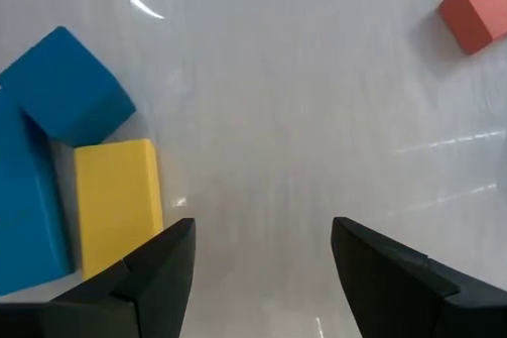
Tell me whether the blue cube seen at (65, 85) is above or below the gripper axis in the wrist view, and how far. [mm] 47 millimetres up in the wrist view.
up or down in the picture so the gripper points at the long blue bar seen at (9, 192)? That's a move up.
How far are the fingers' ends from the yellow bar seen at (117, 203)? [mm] 54 millimetres away.
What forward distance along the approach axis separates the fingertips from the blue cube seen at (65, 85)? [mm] 14 millimetres.
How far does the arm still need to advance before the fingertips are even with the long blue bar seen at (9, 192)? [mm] Around 6 millimetres to go.
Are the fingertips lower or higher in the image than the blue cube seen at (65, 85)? The fingertips are lower in the image.
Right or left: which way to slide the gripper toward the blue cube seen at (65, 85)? The answer is left.
